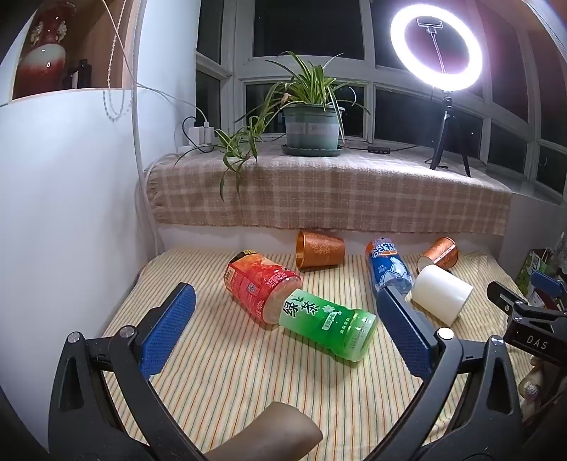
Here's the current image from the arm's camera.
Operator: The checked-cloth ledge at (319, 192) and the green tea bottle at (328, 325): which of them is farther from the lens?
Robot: The checked-cloth ledge.
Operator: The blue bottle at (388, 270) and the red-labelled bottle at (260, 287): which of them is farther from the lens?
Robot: The blue bottle.
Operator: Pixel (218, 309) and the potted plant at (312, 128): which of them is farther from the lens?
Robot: The potted plant at (312, 128).
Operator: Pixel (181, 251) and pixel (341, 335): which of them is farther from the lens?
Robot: Pixel (181, 251).
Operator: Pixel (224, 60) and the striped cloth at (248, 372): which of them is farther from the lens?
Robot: Pixel (224, 60).
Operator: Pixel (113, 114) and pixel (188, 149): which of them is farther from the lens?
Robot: Pixel (188, 149).
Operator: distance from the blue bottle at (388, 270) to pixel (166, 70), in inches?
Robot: 27.1 inches.
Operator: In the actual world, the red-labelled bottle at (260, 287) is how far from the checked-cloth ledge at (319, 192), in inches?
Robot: 8.4 inches.
